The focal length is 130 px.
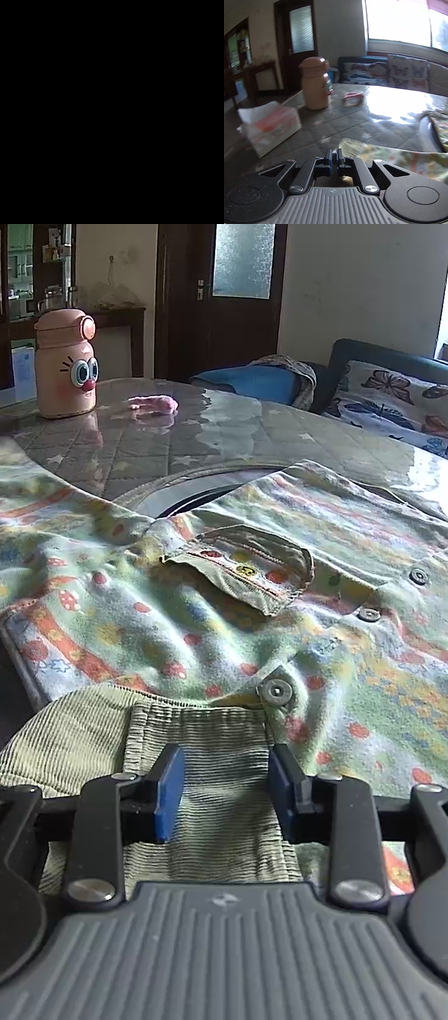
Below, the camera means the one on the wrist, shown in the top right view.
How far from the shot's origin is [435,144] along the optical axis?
21.6 cm

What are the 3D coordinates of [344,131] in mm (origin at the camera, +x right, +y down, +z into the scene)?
(20, 43, 283)

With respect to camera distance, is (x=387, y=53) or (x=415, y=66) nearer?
(x=415, y=66)

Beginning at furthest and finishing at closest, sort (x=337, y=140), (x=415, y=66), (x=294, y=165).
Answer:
(x=415, y=66) → (x=337, y=140) → (x=294, y=165)

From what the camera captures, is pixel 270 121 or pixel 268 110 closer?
pixel 270 121

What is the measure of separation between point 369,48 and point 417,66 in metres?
1.099

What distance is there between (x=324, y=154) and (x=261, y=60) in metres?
2.844

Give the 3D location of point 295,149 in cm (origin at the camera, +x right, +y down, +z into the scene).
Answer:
(-8.0, 7.4, 23.6)

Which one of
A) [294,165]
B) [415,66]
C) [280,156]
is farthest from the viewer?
[415,66]

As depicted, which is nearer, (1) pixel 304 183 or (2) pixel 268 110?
(1) pixel 304 183

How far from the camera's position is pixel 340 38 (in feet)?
5.780

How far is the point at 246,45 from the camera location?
2321 mm

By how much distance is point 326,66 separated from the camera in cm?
34.7

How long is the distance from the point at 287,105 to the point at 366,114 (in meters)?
0.269

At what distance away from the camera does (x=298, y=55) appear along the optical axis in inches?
89.83

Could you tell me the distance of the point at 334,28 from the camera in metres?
1.707

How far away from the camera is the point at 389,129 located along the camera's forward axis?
27.8 cm

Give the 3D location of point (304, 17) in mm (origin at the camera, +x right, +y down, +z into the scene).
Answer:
(-611, -1882, 1944)

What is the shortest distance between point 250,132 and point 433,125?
437 millimetres

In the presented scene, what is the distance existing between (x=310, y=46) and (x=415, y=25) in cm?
225.4

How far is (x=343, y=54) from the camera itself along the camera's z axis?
186.1cm

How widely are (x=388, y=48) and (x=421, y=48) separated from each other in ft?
2.373

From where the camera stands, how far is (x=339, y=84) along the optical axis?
1.967 ft
